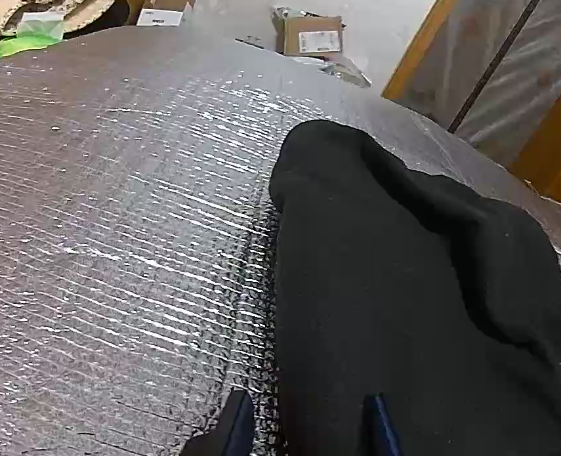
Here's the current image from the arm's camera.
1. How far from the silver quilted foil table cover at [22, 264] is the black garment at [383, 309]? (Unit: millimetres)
139 millimetres
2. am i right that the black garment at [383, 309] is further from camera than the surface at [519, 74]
No
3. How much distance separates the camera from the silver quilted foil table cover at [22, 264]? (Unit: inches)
5.2 inches
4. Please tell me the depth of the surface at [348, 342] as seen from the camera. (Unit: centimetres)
12.3 centimetres
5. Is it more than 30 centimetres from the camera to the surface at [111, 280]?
No
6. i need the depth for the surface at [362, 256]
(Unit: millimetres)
158 millimetres
